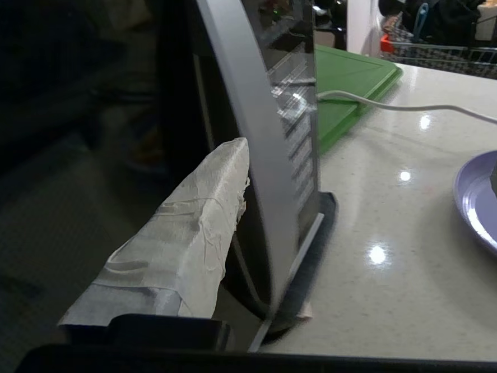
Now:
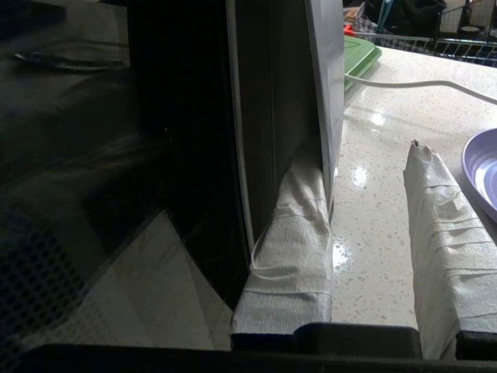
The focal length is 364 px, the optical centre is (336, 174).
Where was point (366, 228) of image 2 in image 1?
[363, 239]
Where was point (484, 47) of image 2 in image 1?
out of view
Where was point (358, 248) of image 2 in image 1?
[354, 256]
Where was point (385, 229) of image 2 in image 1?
[379, 241]
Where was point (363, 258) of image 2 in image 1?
[357, 265]
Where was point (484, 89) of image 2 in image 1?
out of view
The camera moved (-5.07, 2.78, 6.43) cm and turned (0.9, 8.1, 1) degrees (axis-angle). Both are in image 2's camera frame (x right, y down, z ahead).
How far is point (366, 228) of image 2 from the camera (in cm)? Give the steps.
Match in image 1: (363, 239)
Lens distortion: small
With the camera's turn undone = (363, 239) rotated by (-0.9, -8.1, -1) degrees = (313, 245)
Parallax in x = 313 - 366 = -53 px
Pixels from centre = 313 - 336 = -23 px
Depth = (focal length · move right - pixels from centre · move ahead) / parallax = (364 · (-5.07) - (-23) · 6.43) / (-53) = (-1845.48 - (-147.89)) / (-53) = -1697.59 / (-53) = 32.0 cm
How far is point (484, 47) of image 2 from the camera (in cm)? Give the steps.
Match in image 1: out of view, so can't triangulate
Depth by eye ≈ 97.2 cm
